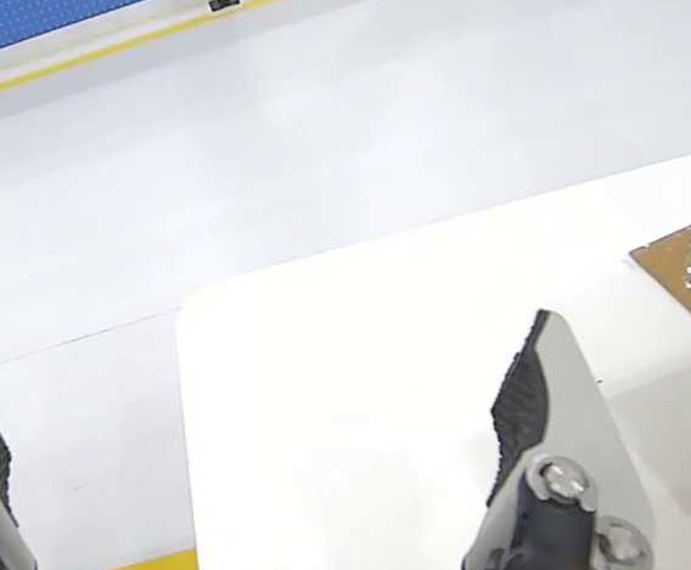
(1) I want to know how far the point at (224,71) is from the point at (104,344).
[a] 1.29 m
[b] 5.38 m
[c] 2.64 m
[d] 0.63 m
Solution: [a]
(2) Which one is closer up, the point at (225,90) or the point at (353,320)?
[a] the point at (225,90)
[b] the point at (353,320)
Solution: [b]
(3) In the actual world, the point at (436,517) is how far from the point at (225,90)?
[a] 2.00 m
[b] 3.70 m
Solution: [a]
